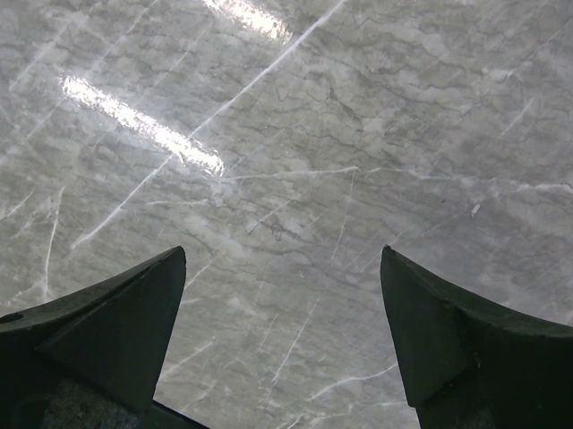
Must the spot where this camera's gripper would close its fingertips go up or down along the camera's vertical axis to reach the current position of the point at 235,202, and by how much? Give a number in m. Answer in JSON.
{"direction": "up", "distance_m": 0.026}

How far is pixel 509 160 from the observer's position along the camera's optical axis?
0.221 meters

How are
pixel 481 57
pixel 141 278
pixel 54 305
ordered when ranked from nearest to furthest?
pixel 54 305
pixel 141 278
pixel 481 57

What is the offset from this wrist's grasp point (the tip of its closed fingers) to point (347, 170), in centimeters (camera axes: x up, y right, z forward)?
(4.7, 4.1, 8.4)

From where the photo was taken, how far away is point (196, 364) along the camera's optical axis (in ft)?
0.965

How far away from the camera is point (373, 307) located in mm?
262

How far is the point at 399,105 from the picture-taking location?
0.716 ft

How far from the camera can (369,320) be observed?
0.265m

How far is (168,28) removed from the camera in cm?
21.8

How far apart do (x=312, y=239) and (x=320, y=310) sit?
0.190 ft

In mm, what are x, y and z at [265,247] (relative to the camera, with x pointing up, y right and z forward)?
(-25, -20, 256)

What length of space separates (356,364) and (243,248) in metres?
0.129

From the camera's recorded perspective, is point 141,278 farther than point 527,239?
No

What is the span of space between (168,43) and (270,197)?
11.8 centimetres

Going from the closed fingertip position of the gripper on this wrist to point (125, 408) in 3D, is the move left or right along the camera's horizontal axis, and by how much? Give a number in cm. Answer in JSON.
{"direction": "left", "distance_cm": 4.2}

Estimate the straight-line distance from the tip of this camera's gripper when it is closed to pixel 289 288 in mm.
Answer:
121

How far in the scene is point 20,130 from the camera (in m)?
0.248

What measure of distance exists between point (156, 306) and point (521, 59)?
23.3 cm

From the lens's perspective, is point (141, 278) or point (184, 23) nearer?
point (141, 278)

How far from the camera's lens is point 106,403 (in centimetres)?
8.8

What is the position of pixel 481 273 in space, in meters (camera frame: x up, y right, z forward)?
(-0.043, 0.132, 0.246)

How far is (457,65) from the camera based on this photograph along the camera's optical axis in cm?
20.8

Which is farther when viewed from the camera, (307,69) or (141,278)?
(307,69)

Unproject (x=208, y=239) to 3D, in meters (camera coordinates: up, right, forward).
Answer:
(-0.019, -0.063, 0.259)

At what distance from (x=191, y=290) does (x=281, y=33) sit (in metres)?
0.194

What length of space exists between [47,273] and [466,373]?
0.315m

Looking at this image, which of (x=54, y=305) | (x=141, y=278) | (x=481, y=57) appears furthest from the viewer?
(x=481, y=57)
